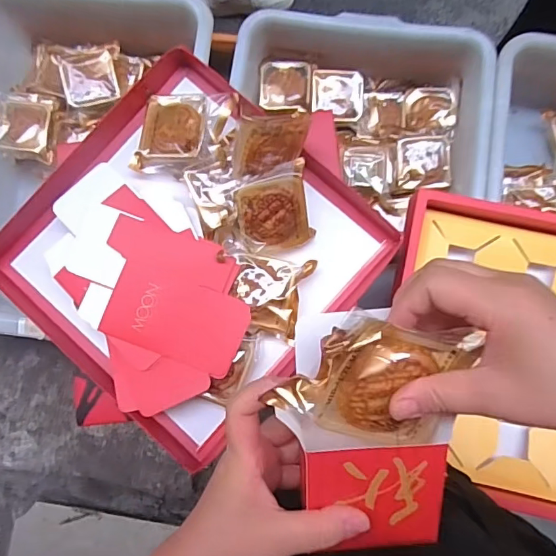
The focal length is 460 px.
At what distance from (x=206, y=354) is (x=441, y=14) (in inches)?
56.51

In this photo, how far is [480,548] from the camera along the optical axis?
1.067 ft

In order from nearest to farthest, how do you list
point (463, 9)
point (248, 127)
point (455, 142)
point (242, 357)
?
1. point (248, 127)
2. point (242, 357)
3. point (455, 142)
4. point (463, 9)

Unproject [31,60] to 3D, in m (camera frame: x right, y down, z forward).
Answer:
(-0.413, -0.364, 0.775)

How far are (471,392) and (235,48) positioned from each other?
1.973ft

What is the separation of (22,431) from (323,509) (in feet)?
3.847

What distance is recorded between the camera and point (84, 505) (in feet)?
3.294

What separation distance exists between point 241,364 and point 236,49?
451 millimetres

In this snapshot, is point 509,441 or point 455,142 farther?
point 455,142

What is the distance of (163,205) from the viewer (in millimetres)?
538

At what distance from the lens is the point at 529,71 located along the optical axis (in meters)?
0.761

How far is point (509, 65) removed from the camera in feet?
2.102

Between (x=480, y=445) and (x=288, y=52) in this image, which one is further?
(x=288, y=52)

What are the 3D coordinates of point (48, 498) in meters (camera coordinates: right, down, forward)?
(-0.513, 0.494, 1.037)

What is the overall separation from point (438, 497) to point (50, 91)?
80.4 centimetres

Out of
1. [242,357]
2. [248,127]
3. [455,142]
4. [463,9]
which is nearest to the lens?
[248,127]

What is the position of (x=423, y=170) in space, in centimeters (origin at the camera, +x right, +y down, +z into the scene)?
(22.0, -16.3, 70.0)

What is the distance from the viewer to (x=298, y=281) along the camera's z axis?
53.2cm

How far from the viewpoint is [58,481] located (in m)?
1.118

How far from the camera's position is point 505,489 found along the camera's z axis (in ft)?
1.777

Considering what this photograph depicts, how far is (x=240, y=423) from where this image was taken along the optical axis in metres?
0.288

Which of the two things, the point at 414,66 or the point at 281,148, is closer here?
the point at 281,148

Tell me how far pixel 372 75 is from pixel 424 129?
0.122 meters
